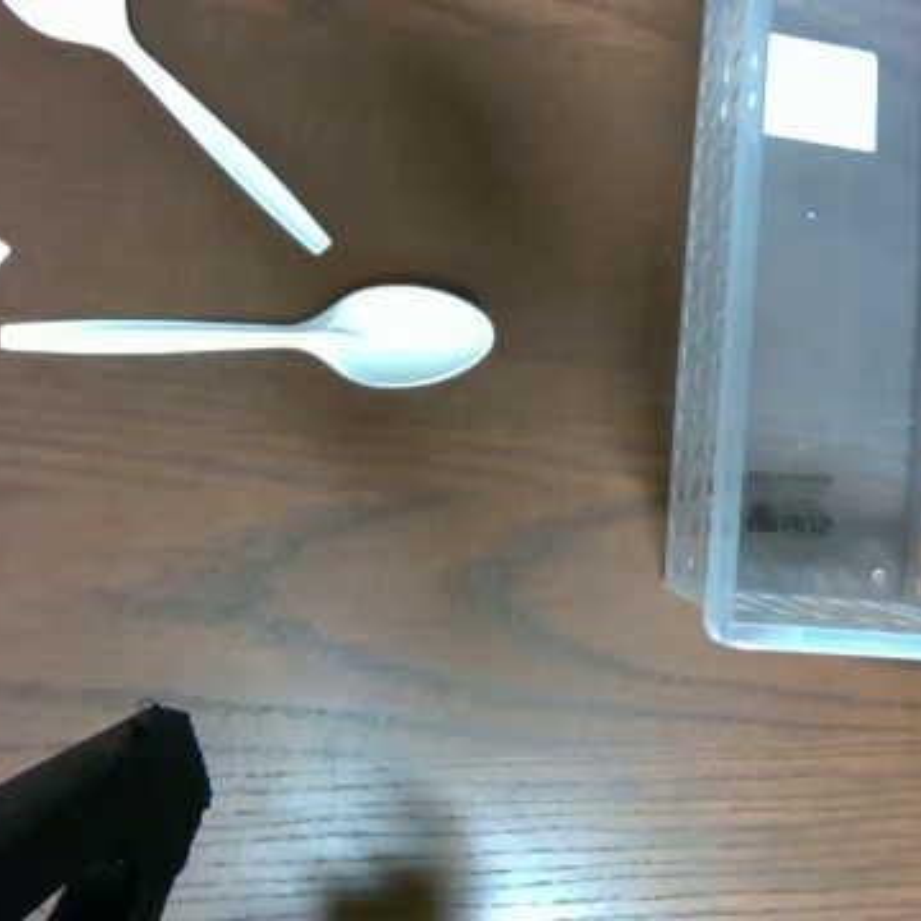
From the fingertips, how would one move along the gripper's axes to arrive at the spoon handle at <211, 136>? [centimetres] left by 13.3 cm, up by 4.6 cm, forward by 24.9 cm
The white perforated container at <889, 497> — depth? [centimetres] 34.0 cm
right shift needed to reach the white perforated container at <889, 497>? Answer yes or no. yes
